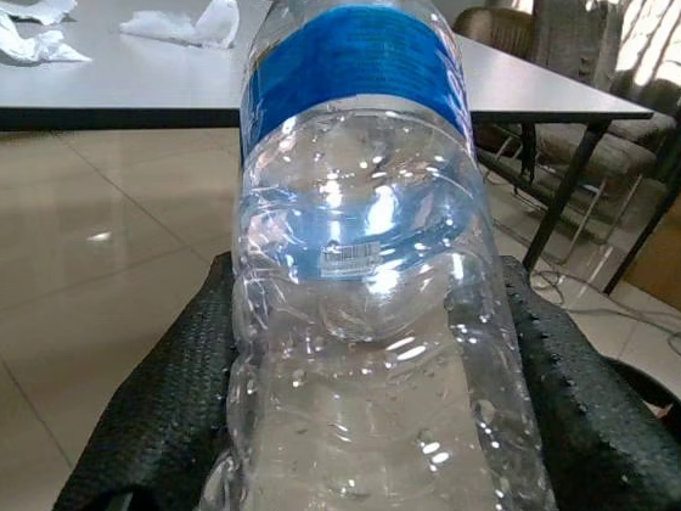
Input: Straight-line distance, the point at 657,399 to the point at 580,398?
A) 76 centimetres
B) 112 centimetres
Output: B)
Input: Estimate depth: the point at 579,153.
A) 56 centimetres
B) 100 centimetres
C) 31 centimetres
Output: B)
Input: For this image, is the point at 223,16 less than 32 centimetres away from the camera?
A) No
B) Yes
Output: A)
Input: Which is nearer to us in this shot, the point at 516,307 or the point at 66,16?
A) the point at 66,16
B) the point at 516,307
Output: B)
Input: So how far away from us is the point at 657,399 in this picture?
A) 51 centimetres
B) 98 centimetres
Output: B)
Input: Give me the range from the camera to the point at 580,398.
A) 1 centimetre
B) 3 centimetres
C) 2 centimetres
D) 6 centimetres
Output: D)
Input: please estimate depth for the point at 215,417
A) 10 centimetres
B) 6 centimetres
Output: B)
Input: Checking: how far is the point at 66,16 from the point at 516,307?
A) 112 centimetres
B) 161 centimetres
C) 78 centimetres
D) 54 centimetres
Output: C)
